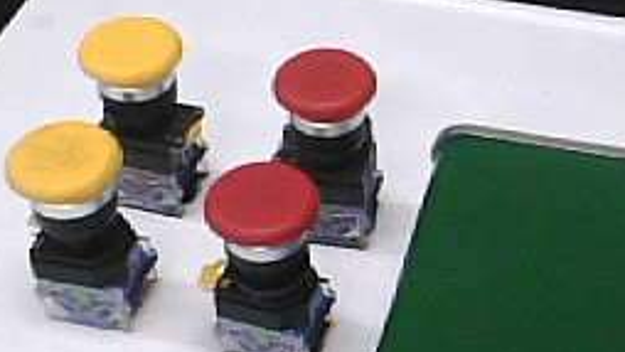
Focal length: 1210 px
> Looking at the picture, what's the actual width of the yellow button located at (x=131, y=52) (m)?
0.04m
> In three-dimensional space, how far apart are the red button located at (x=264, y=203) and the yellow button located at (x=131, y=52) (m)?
0.10m
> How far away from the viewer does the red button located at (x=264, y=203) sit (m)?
0.40m
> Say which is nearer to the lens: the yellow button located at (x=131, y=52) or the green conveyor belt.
The green conveyor belt
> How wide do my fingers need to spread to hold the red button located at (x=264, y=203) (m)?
0.04m
